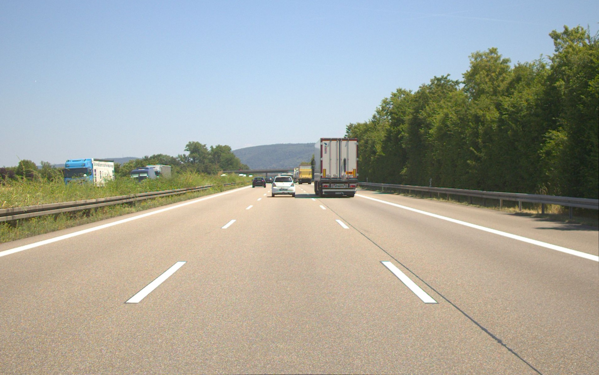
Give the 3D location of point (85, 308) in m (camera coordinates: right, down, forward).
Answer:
(-2.43, 1.42, 12.27)

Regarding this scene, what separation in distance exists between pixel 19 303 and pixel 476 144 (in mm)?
59683

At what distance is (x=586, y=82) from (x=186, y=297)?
2971 centimetres

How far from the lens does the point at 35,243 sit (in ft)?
77.8

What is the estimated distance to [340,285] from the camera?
14.8 m

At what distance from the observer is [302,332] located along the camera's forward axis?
1047cm

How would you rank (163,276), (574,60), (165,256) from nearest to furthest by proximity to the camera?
(163,276) → (165,256) → (574,60)

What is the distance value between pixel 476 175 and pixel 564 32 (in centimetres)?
1741

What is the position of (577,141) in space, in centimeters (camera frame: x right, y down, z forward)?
(1064, -158, 4054)

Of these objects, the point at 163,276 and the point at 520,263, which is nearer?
the point at 163,276

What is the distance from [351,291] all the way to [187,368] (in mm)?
5804

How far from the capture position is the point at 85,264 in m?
18.1

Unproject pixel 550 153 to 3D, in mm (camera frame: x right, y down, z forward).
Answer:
(11693, -1388, 49407)

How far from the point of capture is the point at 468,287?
14573mm

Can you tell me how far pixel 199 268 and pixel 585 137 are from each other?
2670cm

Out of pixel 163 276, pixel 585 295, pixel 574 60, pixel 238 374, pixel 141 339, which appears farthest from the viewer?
pixel 574 60

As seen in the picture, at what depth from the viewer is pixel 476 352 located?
30.2ft

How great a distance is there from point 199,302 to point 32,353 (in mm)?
3844

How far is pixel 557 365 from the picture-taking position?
8709mm

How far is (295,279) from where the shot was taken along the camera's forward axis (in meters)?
15.6

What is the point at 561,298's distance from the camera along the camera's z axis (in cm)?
1331

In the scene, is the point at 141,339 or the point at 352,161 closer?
the point at 141,339

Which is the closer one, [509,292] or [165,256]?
[509,292]
